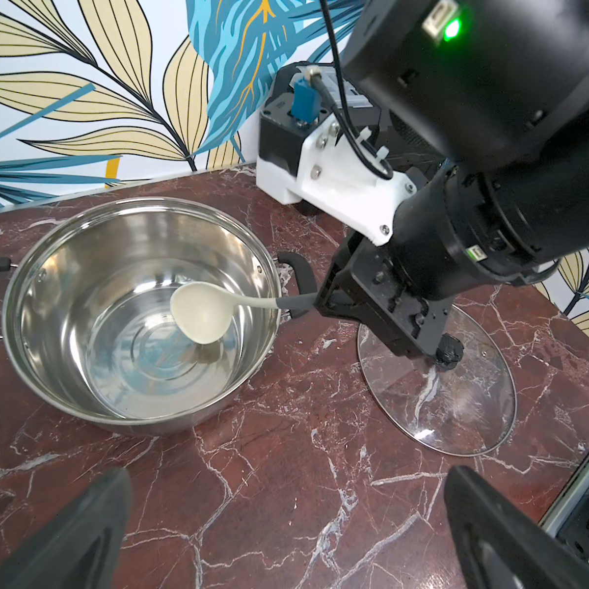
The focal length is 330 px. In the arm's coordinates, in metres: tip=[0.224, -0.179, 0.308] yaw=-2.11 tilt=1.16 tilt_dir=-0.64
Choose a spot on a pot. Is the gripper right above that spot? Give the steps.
Pot: at (133, 285)
Going straight down, the gripper lands at: (218, 548)
Error right in the image ≈ -0.144 m
Error up in the image ≈ 0.259 m
Image right, in the arm's axes = (cos(yaw), sin(yaw)) = (cos(-2.11), sin(-2.11)) = (-0.513, -0.858)
Image up, in the arm's axes = (-sin(yaw), cos(yaw)) = (0.858, -0.513)
Move = error right × image right + error up × image up = -0.144 × (-0.513, -0.858) + 0.259 × (0.858, -0.513) = (0.296, -0.009) m
New position = tip + move = (0.224, -0.179) + (0.296, -0.009) = (0.520, -0.188) m
Length of the move = √(0.296² + (-0.009)²) = 0.296 m
Lined up (within 0.02 m)? 0.296 ≥ 0.02, so no
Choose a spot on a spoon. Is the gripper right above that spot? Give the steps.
Spoon: at (199, 318)
Going straight down, the gripper lands at: (218, 548)
Error right in the image ≈ -0.053 m
Error up in the image ≈ 0.211 m
Image right, in the arm's axes = (cos(yaw), sin(yaw)) = (cos(-2.11), sin(-2.11)) = (-0.513, -0.858)
Image up, in the arm's axes = (-sin(yaw), cos(yaw)) = (0.858, -0.513)
Move = error right × image right + error up × image up = -0.053 × (-0.513, -0.858) + 0.211 × (0.858, -0.513) = (0.208, -0.063) m
New position = tip + move = (0.224, -0.179) + (0.208, -0.063) = (0.432, -0.242) m
Length of the move = √(0.208² + (-0.063)²) = 0.217 m
Lined up (within 0.02 m)? 0.217 ≥ 0.02, so no
